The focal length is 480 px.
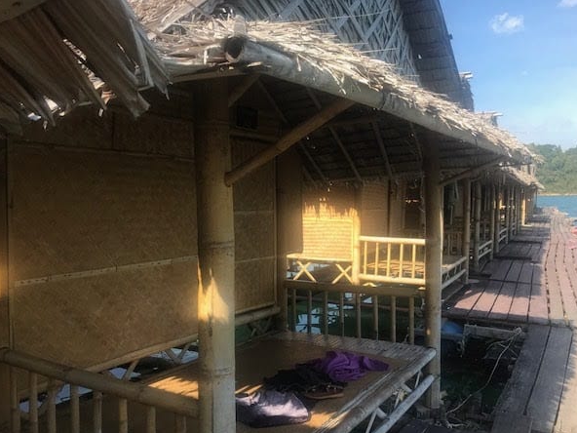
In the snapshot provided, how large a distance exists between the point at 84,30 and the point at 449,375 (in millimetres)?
7424

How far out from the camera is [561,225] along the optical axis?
27124 millimetres

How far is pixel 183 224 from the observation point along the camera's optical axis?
415 centimetres

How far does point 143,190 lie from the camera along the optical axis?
377cm

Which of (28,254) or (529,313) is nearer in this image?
(28,254)

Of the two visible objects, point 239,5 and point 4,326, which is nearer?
point 4,326

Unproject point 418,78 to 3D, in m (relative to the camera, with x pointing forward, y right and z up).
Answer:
(9.74, 2.63, 2.78)

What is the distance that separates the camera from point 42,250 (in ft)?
10.0

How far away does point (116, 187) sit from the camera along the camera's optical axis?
3.54 meters

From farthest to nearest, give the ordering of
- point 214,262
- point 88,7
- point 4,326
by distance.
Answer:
point 4,326, point 214,262, point 88,7

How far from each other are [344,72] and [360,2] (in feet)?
19.2

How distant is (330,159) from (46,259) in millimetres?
3318

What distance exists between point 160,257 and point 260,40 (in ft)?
8.20

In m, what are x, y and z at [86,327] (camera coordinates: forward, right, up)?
(3.32, -1.39, -0.76)

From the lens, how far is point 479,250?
11.7 m

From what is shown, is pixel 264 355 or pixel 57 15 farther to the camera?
pixel 264 355

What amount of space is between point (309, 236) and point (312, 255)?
398 millimetres

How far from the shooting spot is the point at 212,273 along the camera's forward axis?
7.71 ft

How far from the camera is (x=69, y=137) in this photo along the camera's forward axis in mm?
3192

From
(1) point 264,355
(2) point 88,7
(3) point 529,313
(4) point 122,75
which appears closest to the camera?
(2) point 88,7

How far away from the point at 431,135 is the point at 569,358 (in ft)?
12.4

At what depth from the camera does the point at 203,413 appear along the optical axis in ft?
7.34

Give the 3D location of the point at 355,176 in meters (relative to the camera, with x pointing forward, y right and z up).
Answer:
(5.49, 0.76, 0.46)
